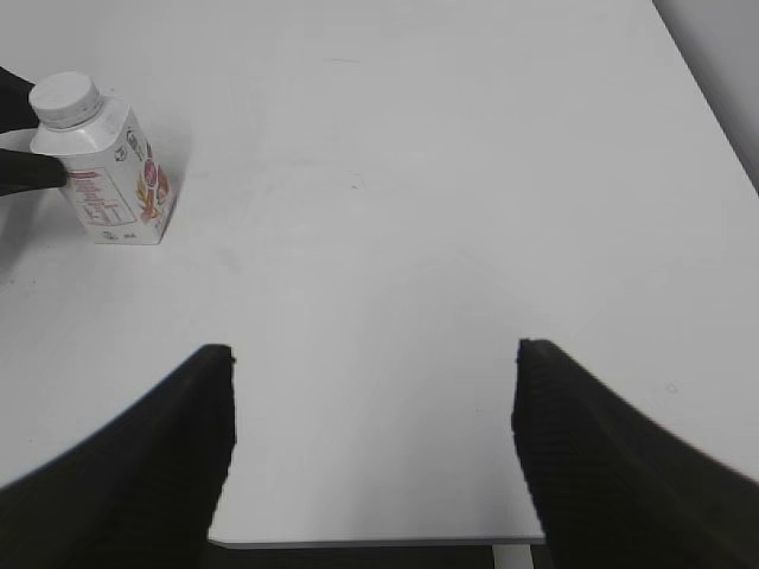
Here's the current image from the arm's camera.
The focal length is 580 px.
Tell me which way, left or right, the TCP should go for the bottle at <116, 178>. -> left
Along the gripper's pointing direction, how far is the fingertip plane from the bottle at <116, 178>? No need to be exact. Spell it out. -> two hundred eighty-nine millimetres
